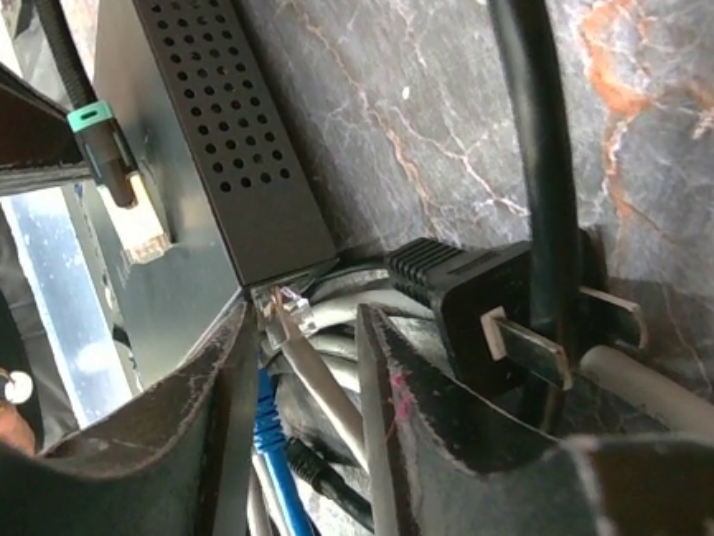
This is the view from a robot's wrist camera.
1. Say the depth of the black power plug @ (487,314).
I'd estimate 0.101 m.
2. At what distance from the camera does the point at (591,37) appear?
Roughly 0.093 m from the viewpoint.
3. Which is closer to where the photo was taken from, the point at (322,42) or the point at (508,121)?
That's the point at (508,121).
